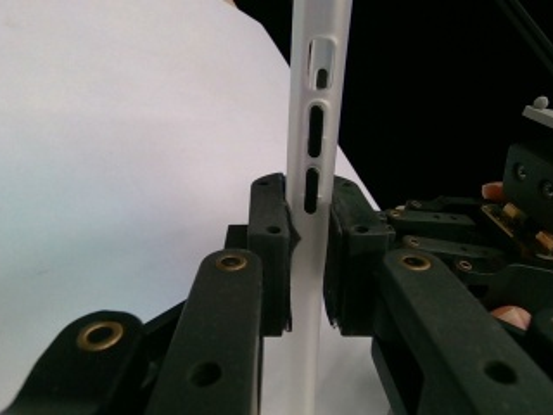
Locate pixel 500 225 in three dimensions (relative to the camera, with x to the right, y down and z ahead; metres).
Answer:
(0.109, 0.009, 0.182)

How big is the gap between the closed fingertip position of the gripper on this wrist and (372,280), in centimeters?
3.2

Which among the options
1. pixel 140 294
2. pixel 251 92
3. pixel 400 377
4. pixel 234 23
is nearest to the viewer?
pixel 400 377

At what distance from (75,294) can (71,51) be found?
171 millimetres

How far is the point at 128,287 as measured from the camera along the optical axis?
19.3 centimetres

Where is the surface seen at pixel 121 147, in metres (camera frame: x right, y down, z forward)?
(-0.099, -0.038, 0.239)

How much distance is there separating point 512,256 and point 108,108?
24.9cm

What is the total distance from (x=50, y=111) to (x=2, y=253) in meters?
0.09

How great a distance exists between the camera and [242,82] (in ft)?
1.42

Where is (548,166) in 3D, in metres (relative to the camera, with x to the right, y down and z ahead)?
(0.116, -0.017, 0.158)

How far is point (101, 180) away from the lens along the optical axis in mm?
213

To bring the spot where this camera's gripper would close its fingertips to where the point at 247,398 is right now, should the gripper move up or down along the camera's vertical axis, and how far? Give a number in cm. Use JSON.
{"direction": "down", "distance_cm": 1.7}

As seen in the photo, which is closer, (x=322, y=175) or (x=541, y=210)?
(x=322, y=175)

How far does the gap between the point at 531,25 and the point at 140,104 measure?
92.0cm

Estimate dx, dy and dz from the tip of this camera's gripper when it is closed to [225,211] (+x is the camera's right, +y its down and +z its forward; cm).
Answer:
(-5.0, -0.3, 17.4)

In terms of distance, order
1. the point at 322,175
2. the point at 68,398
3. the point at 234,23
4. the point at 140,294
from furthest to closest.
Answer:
the point at 234,23 → the point at 140,294 → the point at 322,175 → the point at 68,398

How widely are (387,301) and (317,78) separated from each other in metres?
0.05

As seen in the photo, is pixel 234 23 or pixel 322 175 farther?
pixel 234 23

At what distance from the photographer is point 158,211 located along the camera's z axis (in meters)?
0.23

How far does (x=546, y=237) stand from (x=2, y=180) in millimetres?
250

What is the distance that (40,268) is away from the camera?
0.17 meters

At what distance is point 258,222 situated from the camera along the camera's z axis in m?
0.09

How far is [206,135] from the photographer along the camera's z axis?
0.32 meters

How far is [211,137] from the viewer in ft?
1.07

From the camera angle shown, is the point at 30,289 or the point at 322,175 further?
the point at 30,289

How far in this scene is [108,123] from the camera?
0.791 feet

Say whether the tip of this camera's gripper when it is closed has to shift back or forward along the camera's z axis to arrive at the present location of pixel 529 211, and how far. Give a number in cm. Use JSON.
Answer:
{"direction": "forward", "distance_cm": 6.2}
